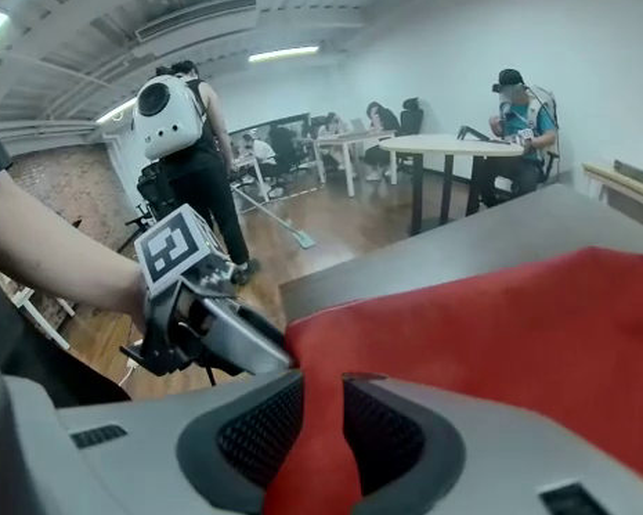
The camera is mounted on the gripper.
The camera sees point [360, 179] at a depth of 11 ft.
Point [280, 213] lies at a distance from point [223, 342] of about 9 ft.
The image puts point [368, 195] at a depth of 9 ft.
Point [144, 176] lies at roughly 6 ft from the camera.
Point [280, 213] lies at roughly 9 ft from the camera.
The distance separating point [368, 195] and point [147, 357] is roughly 9 ft.
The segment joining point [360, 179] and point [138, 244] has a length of 12 ft.
